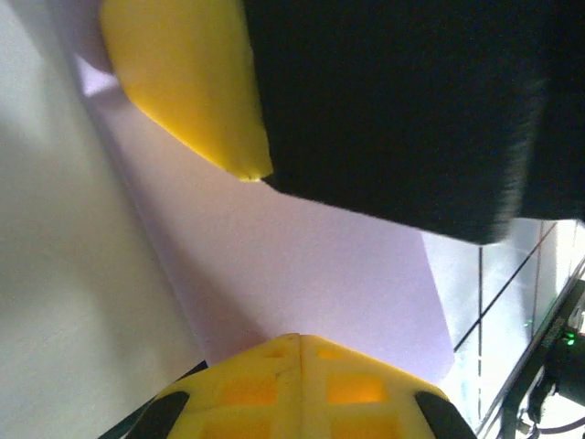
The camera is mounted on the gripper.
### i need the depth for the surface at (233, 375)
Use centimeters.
7.1

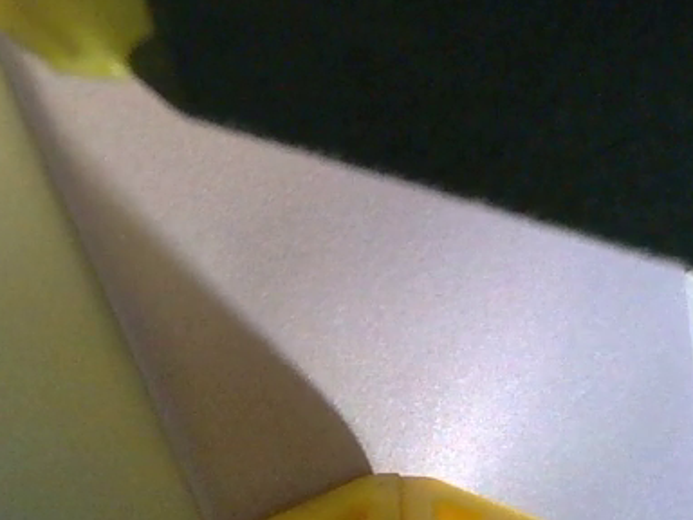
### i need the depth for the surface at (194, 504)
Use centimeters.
7.7

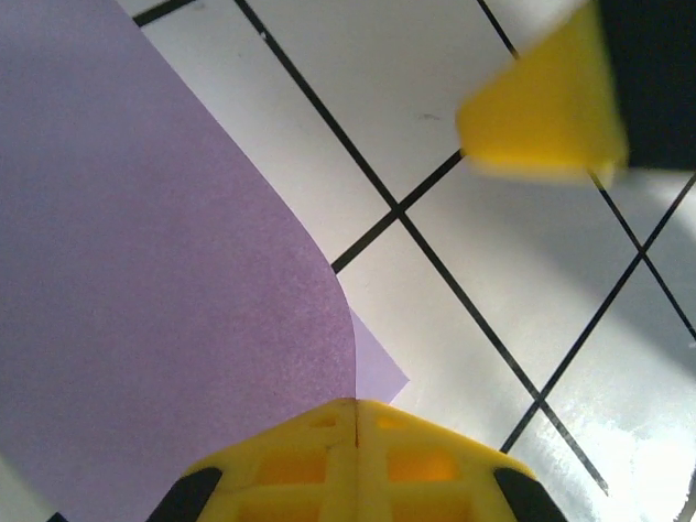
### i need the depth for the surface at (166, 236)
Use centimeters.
13.2

